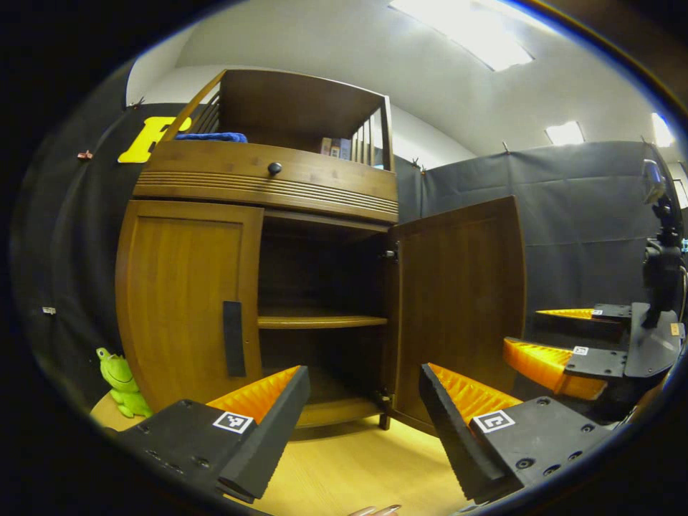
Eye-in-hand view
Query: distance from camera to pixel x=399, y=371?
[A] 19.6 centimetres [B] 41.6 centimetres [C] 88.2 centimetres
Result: B
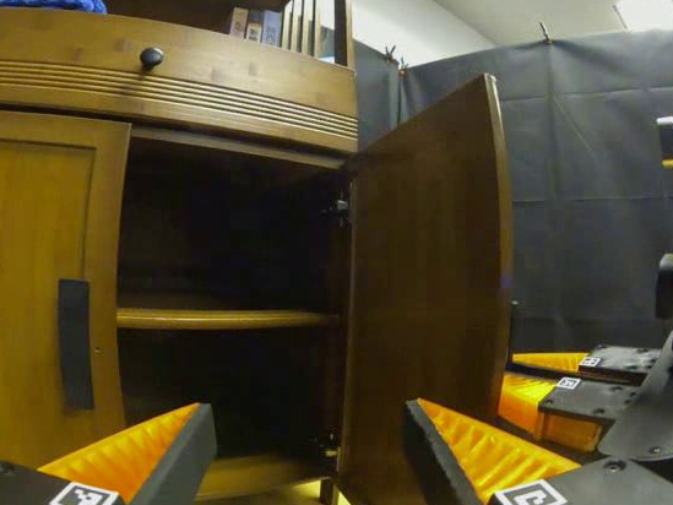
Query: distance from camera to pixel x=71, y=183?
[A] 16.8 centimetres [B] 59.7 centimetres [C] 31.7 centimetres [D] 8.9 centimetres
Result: C
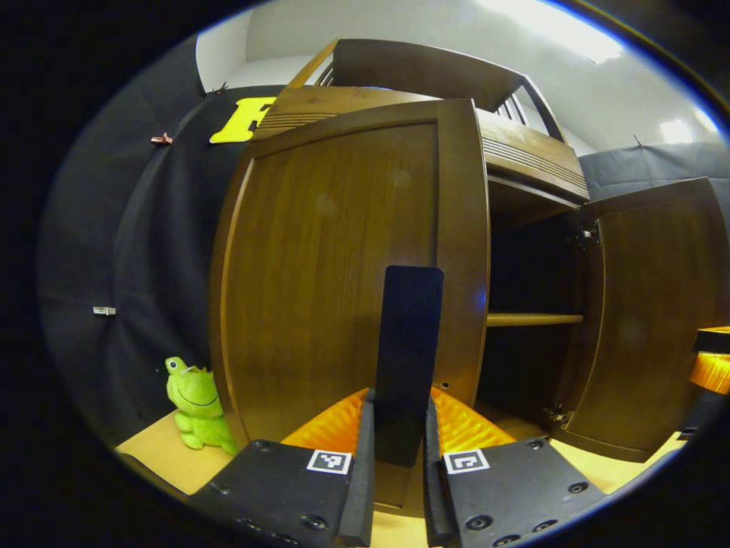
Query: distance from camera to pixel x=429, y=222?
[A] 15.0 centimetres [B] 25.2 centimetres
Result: A
